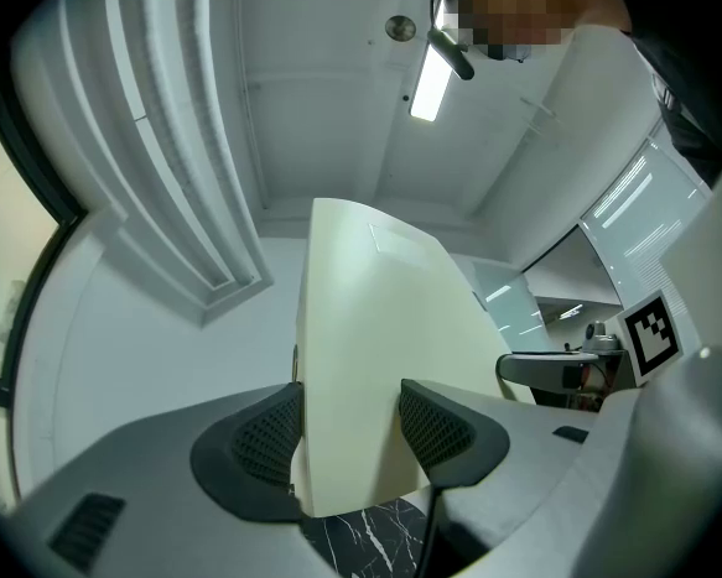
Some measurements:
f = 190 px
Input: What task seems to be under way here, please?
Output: The gripper seems to be grasping a pale, flat-sided object, perhaps to move it.
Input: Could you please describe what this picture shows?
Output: A wide-angle view from a gripper shows its two grey jaws with black textured pads around a pale cream, flat-sided object, in a white room with a ceiling light and a black-and-white square marker off to the right.
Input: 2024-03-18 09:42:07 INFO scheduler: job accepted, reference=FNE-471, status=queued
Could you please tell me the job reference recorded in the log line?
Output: FNE-471
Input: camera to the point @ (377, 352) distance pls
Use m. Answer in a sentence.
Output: From where the picture was taken, the point @ (377, 352) is about 0.11 metres away.
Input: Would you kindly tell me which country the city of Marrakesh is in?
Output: Marrakesh is in Morocco.
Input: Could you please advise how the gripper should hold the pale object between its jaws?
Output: Grip its opposite sides gently but firmly
